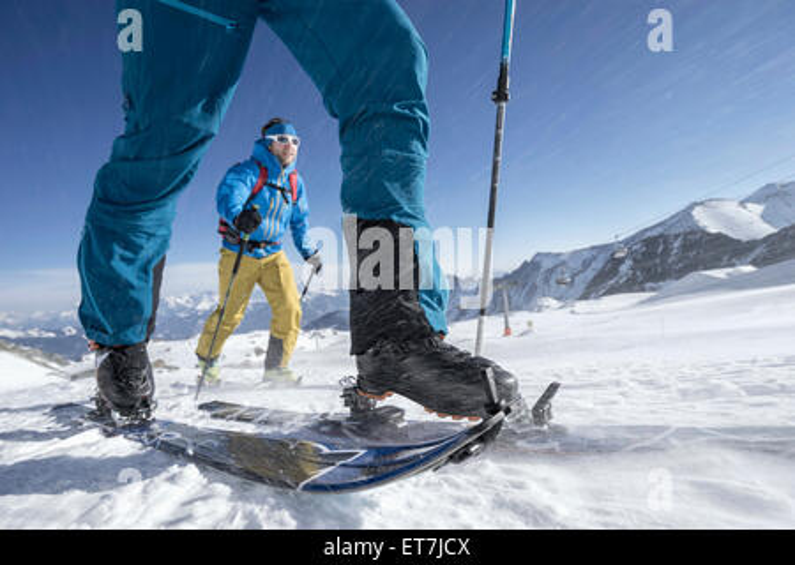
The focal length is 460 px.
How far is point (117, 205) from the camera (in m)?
1.234
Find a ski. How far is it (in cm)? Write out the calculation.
Location: (299, 451)
Opposite edges: (55, 412), (479, 451)
Size in pixels = sqrt((479 - 55)^2 + (451 - 412)^2) = 426 px
True size ≈ 98.6 cm
Depth = focal length * true size / size in pixels = 460 * 98.6 / 426 = 106.5 cm
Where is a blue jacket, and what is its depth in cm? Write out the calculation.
Location: (265, 203)
Opposite edges: (239, 163), (304, 258)
Size in pixels = sqrt((304 - 239)^2 + (258 - 163)^2) = 115 px
True size ≈ 72.7 cm
Depth = focal length * true size / size in pixels = 460 * 72.7 / 115 = 290.8 cm
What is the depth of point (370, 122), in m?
1.158
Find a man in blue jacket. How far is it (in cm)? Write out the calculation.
Location: (264, 256)
Opposite edges: (267, 376), (274, 119)
Size in pixels = sqrt((274 - 267)^2 + (376 - 119)^2) = 257 px
True size ≈ 163.6 cm
Depth = focal length * true size / size in pixels = 460 * 163.6 / 257 = 292.8 cm
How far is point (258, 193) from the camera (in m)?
2.880
